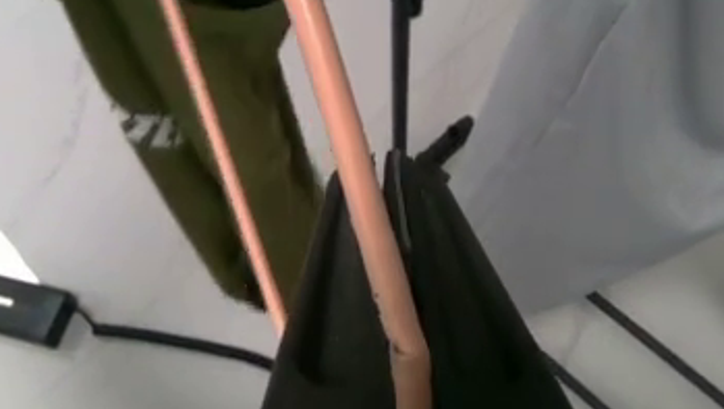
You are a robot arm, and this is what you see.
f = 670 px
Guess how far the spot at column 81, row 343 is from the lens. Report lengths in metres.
1.14 meters
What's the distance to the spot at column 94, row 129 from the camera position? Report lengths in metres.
1.36 meters
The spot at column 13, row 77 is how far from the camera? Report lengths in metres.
1.43 meters
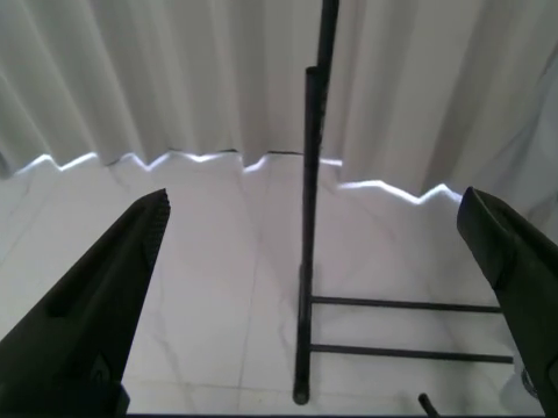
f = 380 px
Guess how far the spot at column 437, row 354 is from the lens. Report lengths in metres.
0.98 meters
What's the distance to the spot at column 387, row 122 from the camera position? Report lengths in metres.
1.26 meters
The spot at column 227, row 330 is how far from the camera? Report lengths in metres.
1.04 meters
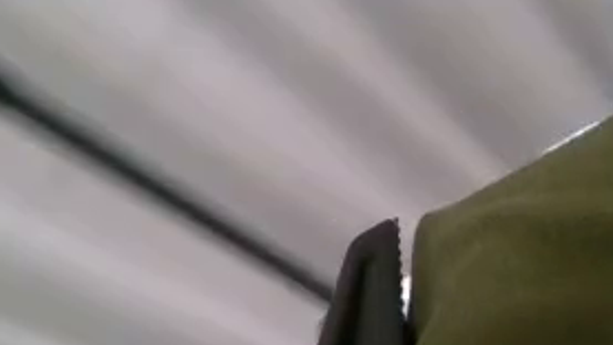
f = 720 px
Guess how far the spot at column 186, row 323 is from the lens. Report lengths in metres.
1.43 meters
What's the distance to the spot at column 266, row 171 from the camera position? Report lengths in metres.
1.29 meters
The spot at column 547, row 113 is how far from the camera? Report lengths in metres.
1.38 meters
